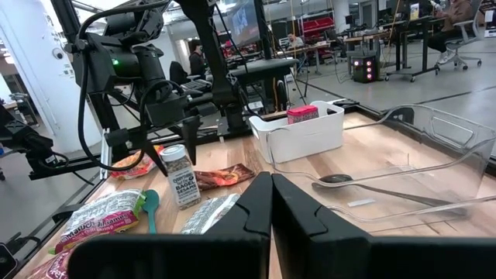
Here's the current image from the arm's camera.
Query: Wider than 20 millimetres? I mean the white label near <180, 180>. (Y/N)
Result: Y
Query: The white label near <180, 180> — depth? [mm]
Result: That's 427 millimetres.
